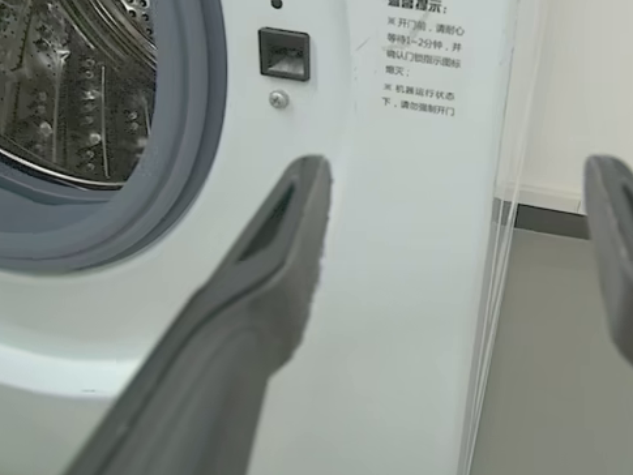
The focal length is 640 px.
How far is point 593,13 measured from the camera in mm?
758

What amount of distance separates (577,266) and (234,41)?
2.416ft

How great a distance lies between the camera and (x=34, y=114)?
0.675 metres

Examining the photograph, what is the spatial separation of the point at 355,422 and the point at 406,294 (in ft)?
0.338

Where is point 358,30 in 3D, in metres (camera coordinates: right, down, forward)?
(0.015, -0.079, 0.239)

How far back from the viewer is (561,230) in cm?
94.6

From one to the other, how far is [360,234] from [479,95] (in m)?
0.090

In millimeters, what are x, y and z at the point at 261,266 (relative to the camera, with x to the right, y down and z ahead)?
(-7, 4, 90)

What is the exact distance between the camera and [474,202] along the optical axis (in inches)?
10.49

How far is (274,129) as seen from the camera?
1.005ft

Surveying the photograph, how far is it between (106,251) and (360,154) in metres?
0.188

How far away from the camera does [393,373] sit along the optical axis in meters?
0.344

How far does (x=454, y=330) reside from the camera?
12.31 inches

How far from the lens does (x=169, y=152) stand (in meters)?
0.333

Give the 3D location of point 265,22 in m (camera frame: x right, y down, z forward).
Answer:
(-0.023, -0.092, 0.276)

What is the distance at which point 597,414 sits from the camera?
2.273ft

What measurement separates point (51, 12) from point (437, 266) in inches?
23.42

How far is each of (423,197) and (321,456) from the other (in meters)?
0.201
